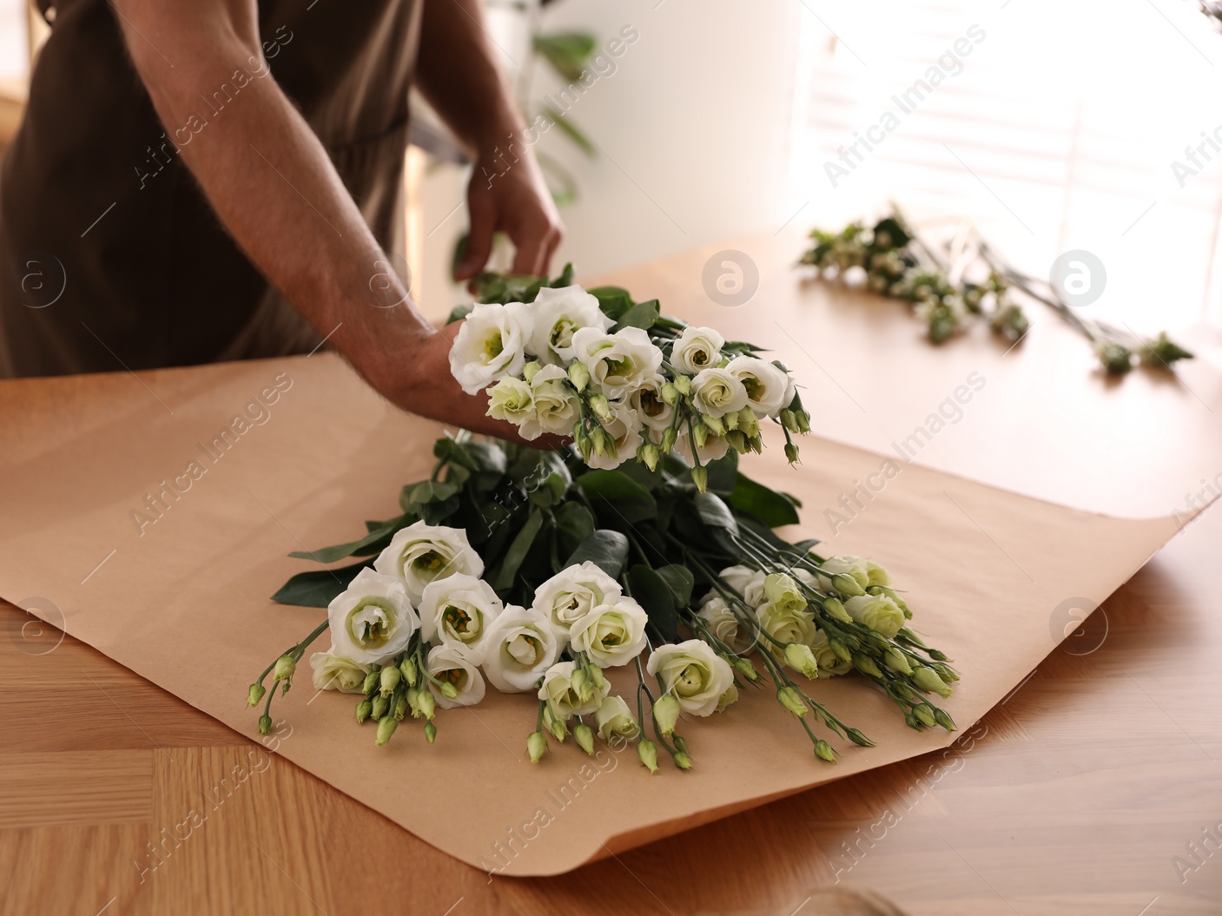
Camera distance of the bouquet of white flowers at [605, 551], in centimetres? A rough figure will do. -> 104cm.
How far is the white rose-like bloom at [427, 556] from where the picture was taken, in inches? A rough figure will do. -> 41in.
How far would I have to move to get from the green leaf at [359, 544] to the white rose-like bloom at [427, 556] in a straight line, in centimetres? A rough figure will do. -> 9cm.
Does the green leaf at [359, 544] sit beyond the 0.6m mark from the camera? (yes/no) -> Yes.
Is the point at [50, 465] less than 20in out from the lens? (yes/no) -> No.
